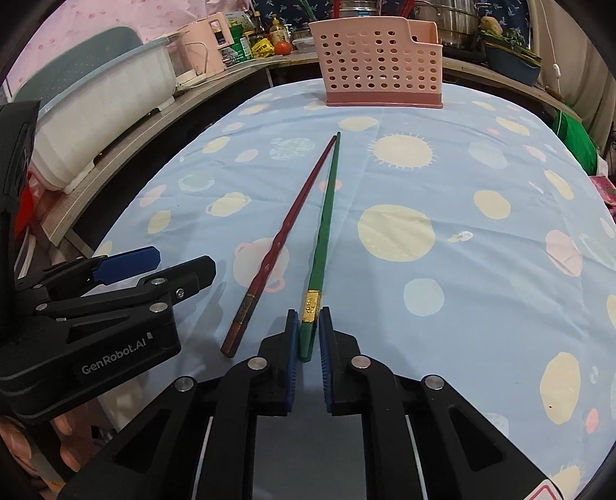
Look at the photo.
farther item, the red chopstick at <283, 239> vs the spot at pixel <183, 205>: spot at pixel <183, 205>
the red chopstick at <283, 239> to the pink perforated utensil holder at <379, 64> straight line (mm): 291
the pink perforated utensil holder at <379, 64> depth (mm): 239
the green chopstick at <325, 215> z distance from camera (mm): 172
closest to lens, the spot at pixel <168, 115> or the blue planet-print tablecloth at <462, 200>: blue planet-print tablecloth at <462, 200>
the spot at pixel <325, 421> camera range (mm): 96
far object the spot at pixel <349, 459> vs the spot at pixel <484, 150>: spot at pixel <484, 150>
